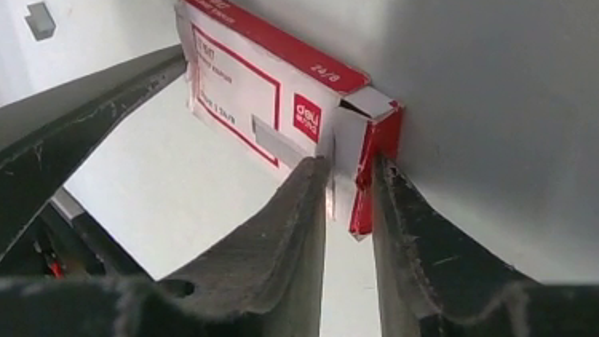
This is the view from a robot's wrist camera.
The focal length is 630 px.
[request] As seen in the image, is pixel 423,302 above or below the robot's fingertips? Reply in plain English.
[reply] In the image, pixel 423,302 is below the robot's fingertips.
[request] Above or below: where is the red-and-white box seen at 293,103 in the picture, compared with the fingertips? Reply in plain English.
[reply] In the picture, the red-and-white box seen at 293,103 is above the fingertips.
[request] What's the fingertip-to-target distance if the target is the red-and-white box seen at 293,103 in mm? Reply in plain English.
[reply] My estimate: 21 millimeters.
